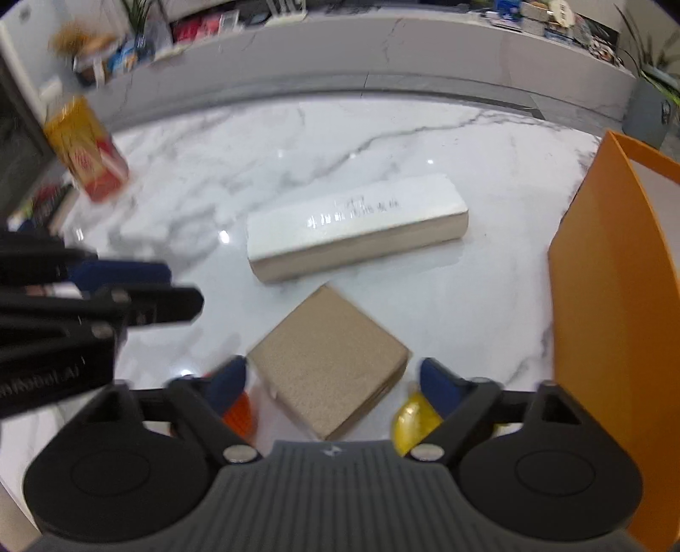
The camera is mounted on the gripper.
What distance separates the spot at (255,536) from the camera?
Approximately 35 mm.
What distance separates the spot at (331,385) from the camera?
Approximately 122 mm.
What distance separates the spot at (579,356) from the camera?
Approximately 135 mm.
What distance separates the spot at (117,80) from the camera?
Approximately 1339 mm.
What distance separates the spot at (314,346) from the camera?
Approximately 132 mm.
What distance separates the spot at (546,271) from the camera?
Approximately 199 mm.
